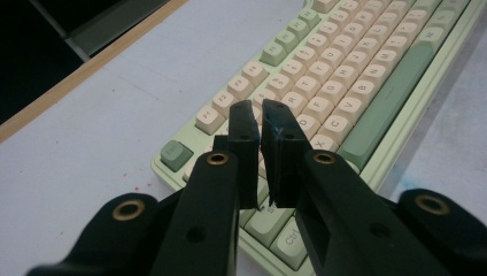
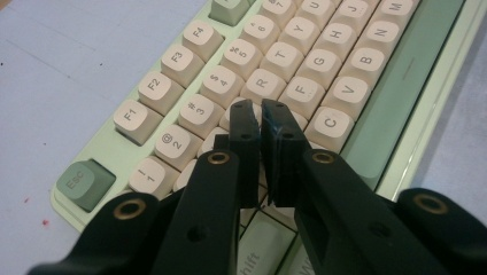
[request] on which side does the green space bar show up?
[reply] right
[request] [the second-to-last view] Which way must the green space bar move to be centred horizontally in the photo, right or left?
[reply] left
